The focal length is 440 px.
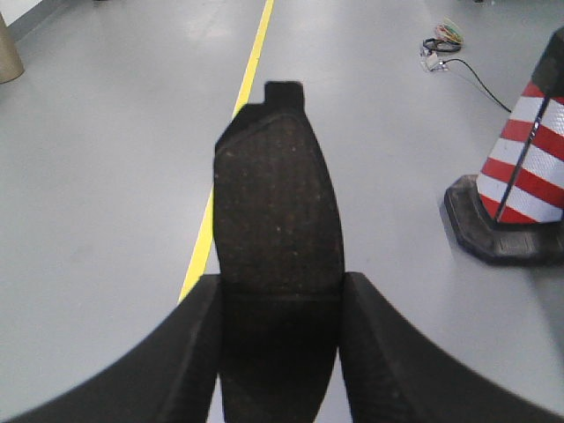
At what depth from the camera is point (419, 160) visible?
1712mm

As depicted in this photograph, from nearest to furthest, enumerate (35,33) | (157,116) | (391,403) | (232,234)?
(391,403), (232,234), (157,116), (35,33)

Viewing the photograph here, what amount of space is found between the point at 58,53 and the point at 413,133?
2.24 m

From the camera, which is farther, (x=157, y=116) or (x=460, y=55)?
(x=460, y=55)

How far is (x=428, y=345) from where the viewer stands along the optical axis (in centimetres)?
9.1

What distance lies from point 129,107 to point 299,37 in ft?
3.64

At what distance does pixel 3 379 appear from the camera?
1.17 meters

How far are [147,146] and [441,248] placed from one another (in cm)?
127.9

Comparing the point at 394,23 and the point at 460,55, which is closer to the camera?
the point at 460,55

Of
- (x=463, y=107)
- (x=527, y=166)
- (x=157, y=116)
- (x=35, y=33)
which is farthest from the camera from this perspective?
(x=35, y=33)

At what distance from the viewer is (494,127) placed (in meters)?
1.83

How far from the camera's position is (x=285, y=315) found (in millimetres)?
122

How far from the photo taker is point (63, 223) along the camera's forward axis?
1.60 m

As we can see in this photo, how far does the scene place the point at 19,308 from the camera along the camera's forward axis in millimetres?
1336

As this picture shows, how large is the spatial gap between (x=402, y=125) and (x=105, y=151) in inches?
51.28

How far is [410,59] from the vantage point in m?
2.32

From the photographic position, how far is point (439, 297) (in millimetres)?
1259

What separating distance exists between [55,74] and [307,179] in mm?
2822

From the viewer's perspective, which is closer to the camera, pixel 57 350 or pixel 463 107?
pixel 57 350

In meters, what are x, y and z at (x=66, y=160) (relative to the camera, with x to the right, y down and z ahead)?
(-0.923, -0.157, 1.887)

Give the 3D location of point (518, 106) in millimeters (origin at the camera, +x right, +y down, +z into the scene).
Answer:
(658, -252, 1212)

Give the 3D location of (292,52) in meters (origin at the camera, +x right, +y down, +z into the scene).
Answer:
(0.064, -0.831, 2.498)

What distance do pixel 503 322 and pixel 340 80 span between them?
142.6 cm
